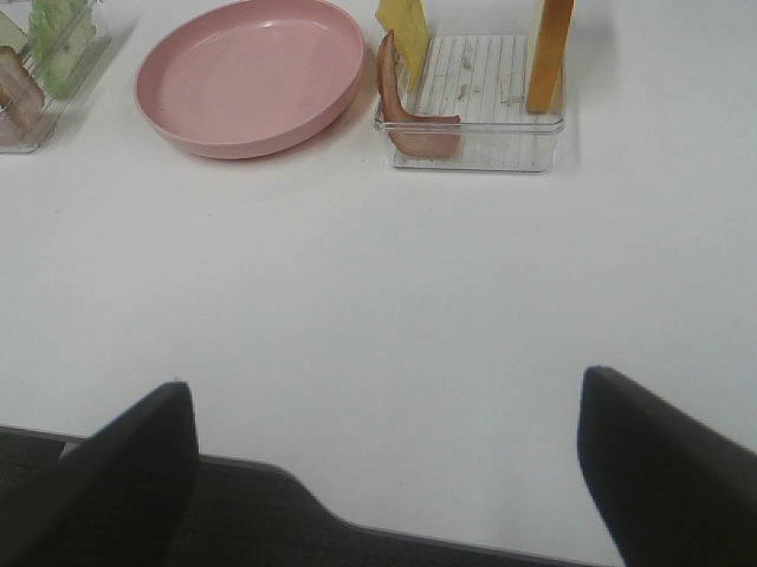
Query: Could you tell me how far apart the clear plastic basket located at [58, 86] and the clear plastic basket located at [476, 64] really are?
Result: approx 38 centimeters
